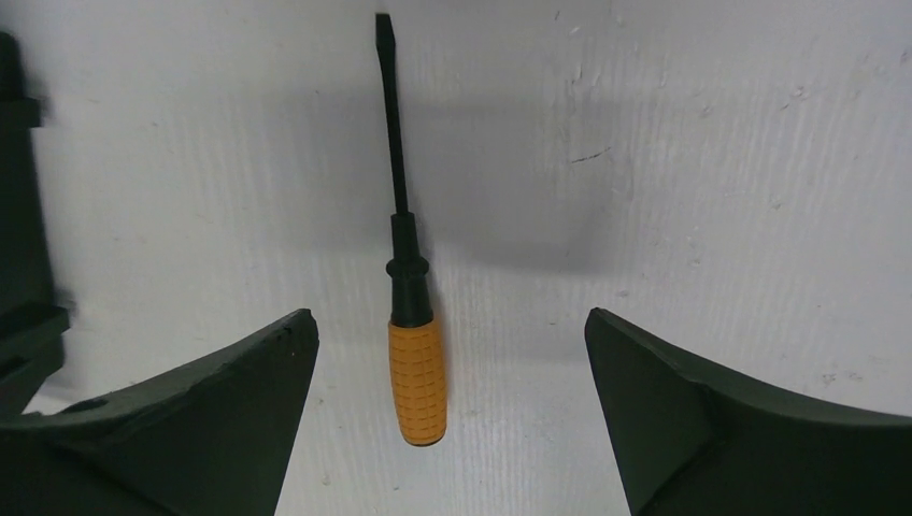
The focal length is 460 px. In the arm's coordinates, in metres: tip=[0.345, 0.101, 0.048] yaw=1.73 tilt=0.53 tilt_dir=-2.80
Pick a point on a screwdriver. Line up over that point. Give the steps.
Screwdriver: pixel (416, 346)
Going straight down, the gripper lands at: (463, 275)
Gap right in the picture ≈ -0.016 m
Gap up in the picture ≈ -0.022 m
Picture right, in the arm's axes = (cos(yaw), sin(yaw)) = (cos(1.73), sin(1.73)) = (-0.159, 0.987)
Picture up, in the arm's axes = (-sin(yaw), cos(yaw)) = (-0.987, -0.159)
Move = gap right × picture right + gap up × picture up = -0.016 × (-0.159, 0.987) + (-0.022) × (-0.987, -0.159) = (0.024, -0.012) m
Goal = tip + move = (0.345, 0.101) + (0.024, -0.012) = (0.369, 0.089) m
Length of the move = √(0.024² + (-0.012)²) = 0.027 m
Lined up to begin with (within 0.02 m)? 0.027 ≥ 0.02, so no
